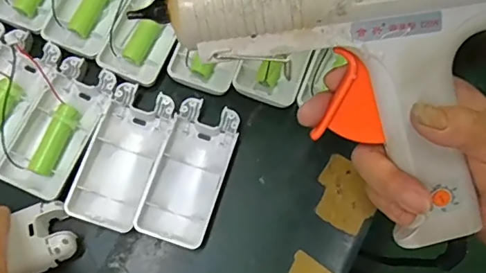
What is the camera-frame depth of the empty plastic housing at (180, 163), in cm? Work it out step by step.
Edges: (202, 99), (155, 237)
True size parallel to the image plane: about 9.7 cm
Size in the image = sqrt((202 - 155)^2 + (237 - 99)^2) = 146 px
Focal length: about 480 px
Depth = focal length * true size / size in the image = 480 * 9.7 / 146 = 31.9 cm
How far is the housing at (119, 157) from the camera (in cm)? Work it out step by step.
Edges: (135, 84), (83, 220)
True size parallel to the image plane: about 9.7 cm
Size in the image = sqrt((135 - 83)^2 + (220 - 84)^2) = 146 px
Depth = focal length * true size / size in the image = 480 * 9.7 / 146 = 31.9 cm
